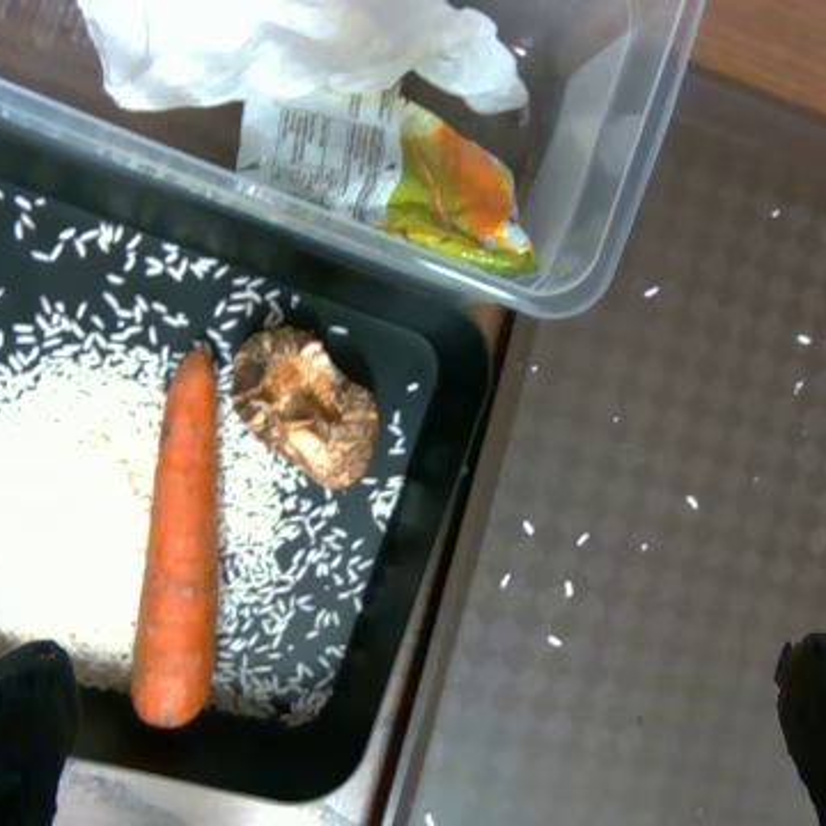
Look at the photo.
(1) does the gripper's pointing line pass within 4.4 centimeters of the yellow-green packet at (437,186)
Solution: yes
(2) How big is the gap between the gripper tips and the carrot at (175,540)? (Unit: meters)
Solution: 0.19 meters.
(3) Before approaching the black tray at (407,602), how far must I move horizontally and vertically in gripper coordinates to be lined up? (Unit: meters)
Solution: You'd move 0.01 meters left and 0.12 meters down.
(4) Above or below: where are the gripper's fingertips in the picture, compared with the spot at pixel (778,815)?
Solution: The gripper's fingertips appear above the spot at pixel (778,815) in the picture.
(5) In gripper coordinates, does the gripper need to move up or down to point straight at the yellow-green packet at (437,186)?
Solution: Go up.
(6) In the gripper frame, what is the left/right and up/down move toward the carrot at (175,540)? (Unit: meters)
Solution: Move the gripper 0.09 meters left and 0.08 meters down.
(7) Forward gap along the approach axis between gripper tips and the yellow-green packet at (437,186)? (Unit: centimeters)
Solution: 19 centimeters from the fingertips.
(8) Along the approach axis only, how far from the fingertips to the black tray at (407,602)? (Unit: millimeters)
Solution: That'd be 160 millimeters.
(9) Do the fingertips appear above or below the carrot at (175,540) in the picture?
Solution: The fingertips appear below the carrot at (175,540) in the picture.
